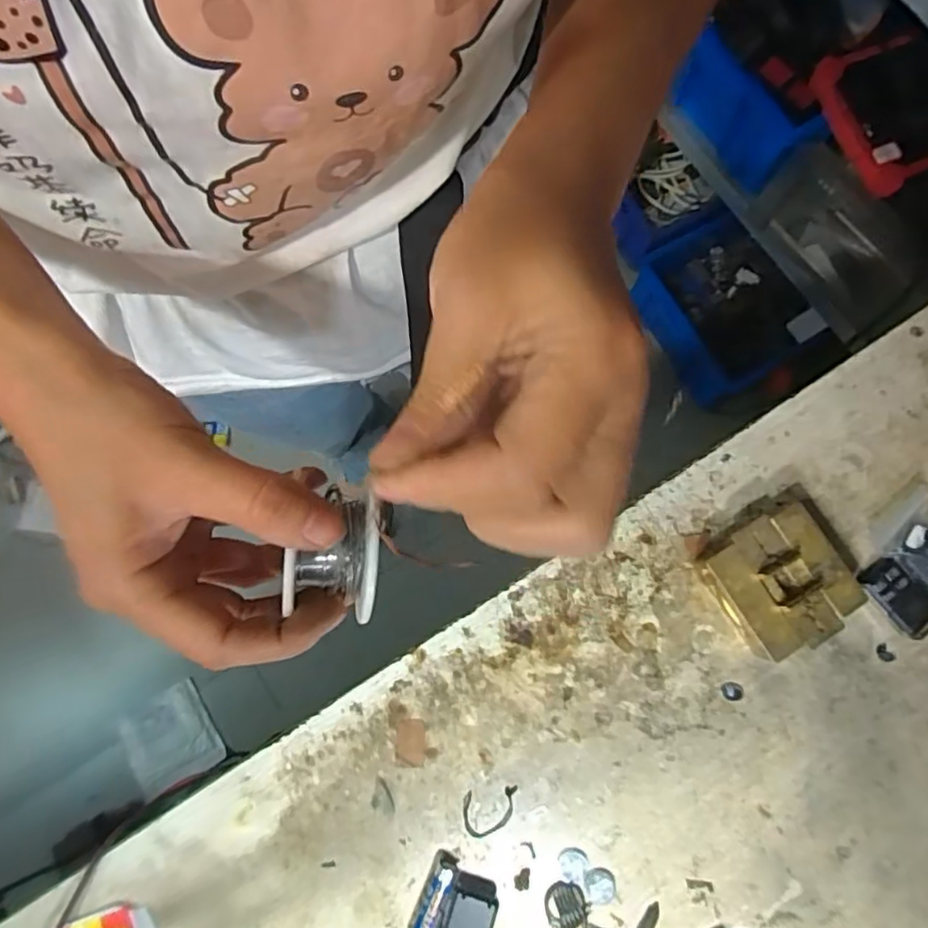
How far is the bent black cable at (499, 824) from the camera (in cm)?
40.8
